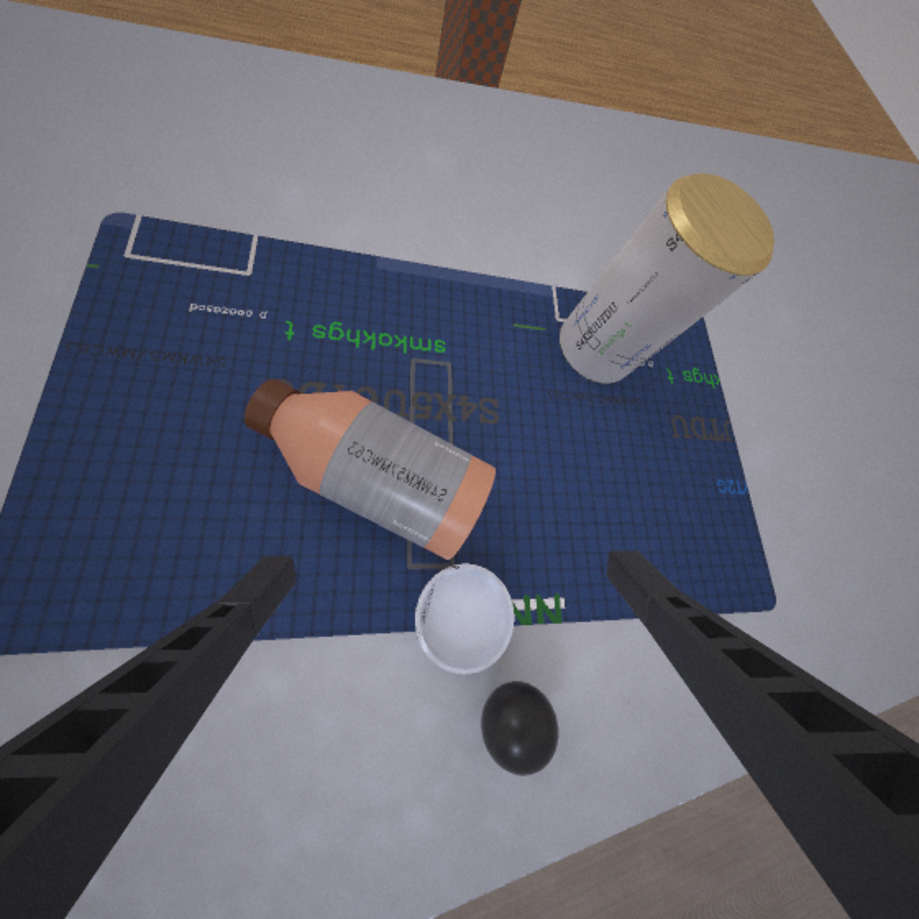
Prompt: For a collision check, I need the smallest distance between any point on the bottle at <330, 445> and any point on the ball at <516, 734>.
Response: 72 millimeters

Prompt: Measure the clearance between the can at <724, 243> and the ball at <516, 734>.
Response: 213 millimeters

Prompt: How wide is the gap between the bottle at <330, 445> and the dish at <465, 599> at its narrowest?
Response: 8 millimeters

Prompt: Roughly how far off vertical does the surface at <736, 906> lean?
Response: 0°

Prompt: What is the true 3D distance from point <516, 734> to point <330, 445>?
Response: 162 millimeters

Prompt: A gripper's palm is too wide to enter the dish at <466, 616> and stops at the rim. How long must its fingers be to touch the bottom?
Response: 9 millimeters

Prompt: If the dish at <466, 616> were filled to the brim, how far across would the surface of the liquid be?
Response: 52 millimeters

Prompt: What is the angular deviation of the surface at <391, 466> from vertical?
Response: 78°

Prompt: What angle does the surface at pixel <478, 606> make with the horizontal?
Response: 0°

